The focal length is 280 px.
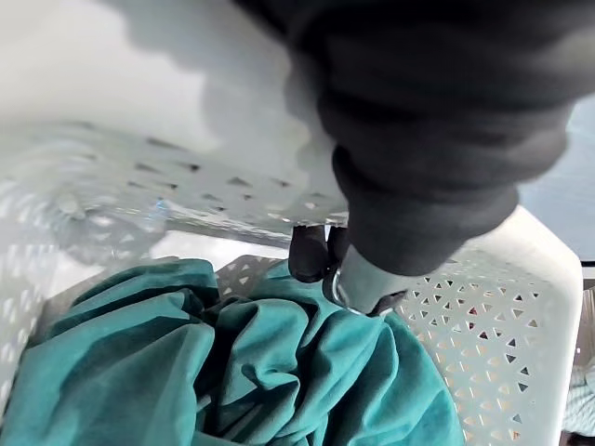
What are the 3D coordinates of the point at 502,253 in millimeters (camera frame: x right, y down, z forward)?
(92, 10, 130)

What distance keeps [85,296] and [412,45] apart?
19.2 cm

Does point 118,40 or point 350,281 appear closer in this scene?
point 118,40

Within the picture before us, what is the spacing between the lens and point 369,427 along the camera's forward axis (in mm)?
152

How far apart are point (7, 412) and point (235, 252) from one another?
0.529 feet

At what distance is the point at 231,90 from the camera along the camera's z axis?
2.19 inches

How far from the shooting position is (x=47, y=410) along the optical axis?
11.7 cm

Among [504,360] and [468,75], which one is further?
[504,360]

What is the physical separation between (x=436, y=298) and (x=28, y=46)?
0.798 ft

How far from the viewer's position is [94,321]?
13.7 centimetres

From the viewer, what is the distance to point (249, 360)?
134mm

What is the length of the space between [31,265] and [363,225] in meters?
0.156

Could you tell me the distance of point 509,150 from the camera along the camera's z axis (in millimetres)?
45

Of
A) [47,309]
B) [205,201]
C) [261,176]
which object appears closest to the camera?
[261,176]

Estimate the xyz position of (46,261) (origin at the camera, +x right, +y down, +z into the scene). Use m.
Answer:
(-0.135, 0.015, 0.148)

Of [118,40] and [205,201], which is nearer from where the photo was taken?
[118,40]

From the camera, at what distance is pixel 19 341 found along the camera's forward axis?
0.126m

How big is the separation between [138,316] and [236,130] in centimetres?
12.1

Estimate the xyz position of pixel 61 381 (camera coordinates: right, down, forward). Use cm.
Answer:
(-10.5, 6.5, 12.2)

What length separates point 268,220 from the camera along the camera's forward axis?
13.8cm

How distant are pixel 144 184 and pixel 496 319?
22.2 centimetres

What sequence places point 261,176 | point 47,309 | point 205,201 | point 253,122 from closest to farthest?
point 253,122 < point 261,176 < point 205,201 < point 47,309

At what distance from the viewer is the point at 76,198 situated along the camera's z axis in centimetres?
14.5
